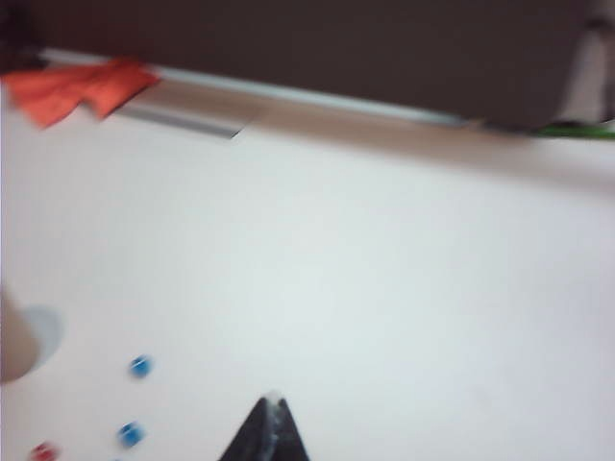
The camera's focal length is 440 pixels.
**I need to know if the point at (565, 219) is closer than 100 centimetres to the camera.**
Yes.

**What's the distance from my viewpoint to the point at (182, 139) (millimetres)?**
It's 646 millimetres away.

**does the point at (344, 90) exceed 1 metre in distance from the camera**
No.

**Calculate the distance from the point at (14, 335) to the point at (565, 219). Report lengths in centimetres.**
Close to 55 centimetres.

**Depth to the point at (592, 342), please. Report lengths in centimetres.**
I'd estimate 38 centimetres.

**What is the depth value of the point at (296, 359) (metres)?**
Around 0.38 metres.

